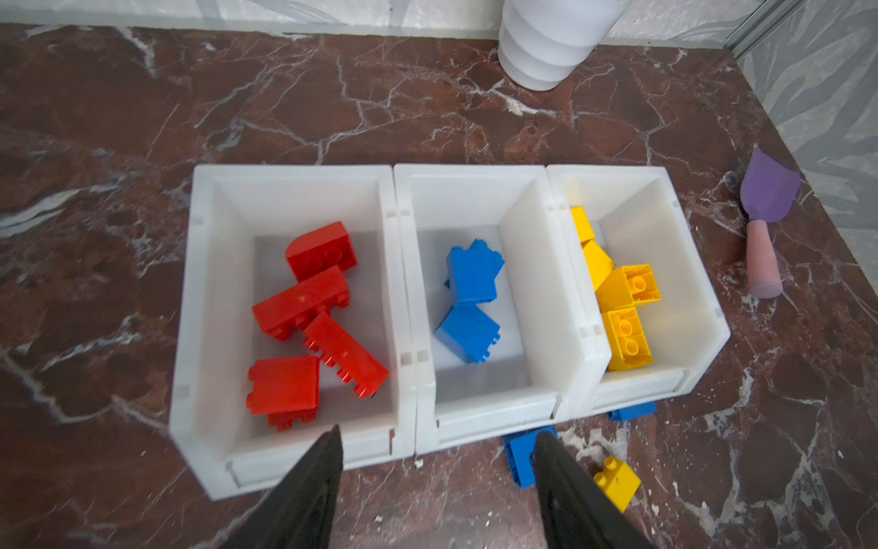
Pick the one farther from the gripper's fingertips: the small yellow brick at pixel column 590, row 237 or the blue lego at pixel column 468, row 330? small yellow brick
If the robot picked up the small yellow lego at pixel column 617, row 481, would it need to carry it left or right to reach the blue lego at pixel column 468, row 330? left
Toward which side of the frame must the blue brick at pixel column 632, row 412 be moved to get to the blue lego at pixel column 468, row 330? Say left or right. left
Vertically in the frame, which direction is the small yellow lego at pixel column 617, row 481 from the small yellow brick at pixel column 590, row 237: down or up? down
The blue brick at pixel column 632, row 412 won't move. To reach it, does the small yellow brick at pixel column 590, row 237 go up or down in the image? down
